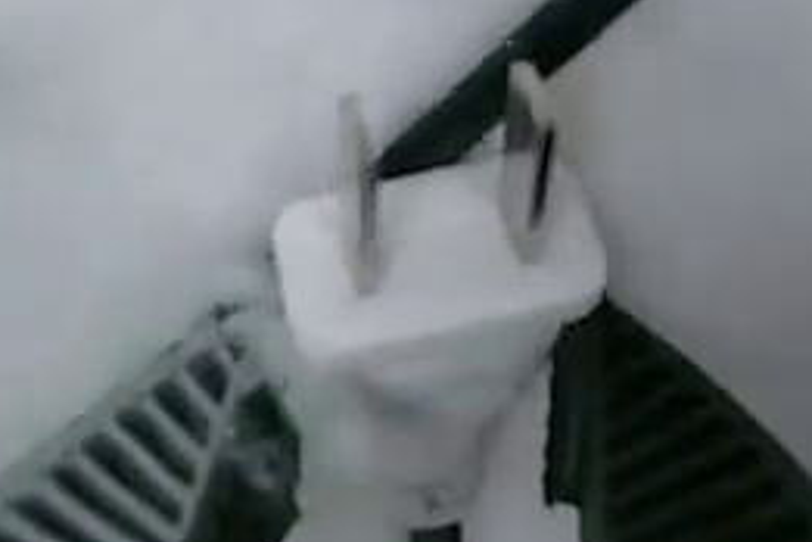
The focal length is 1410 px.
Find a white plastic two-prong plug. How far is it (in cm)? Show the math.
Pixel: (434, 285)
Edge pixels: (314, 197), (549, 344)
Apparent size = √((549 - 314)² + (344 - 197)²) = 277 px
True size ≈ 2.2 cm
Depth = focal length × true size / apparent size = 1410 × 2.2 / 277 = 11.2 cm
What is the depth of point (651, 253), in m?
0.124
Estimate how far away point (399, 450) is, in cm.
11.8
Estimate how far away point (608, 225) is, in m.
0.122
